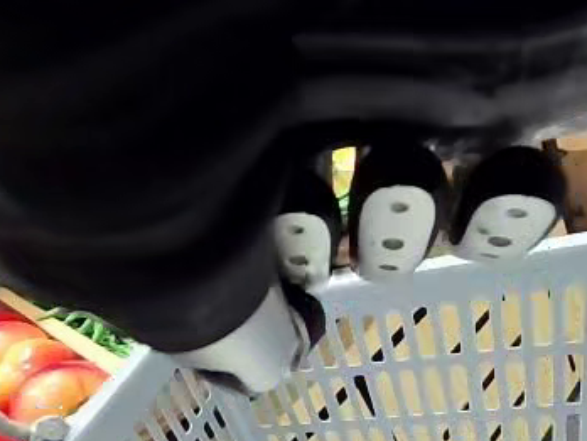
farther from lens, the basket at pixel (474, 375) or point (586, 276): basket at pixel (474, 375)
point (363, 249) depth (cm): 9.4
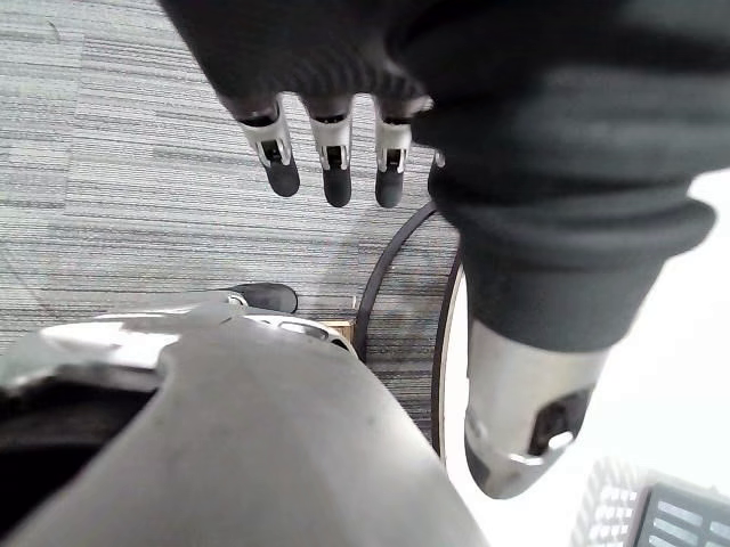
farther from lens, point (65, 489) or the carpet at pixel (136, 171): carpet at pixel (136, 171)
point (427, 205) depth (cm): 70.2
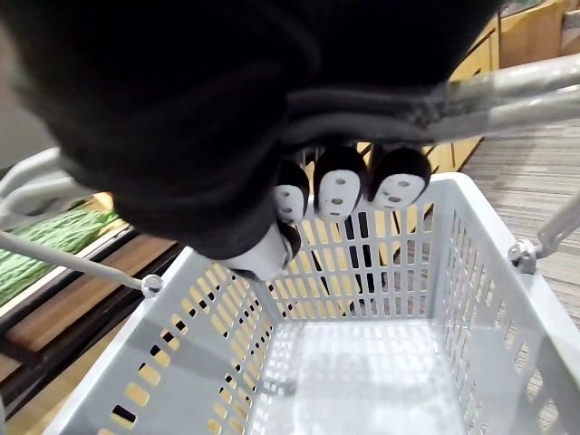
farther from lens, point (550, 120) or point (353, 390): point (353, 390)
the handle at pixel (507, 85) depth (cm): 6.7
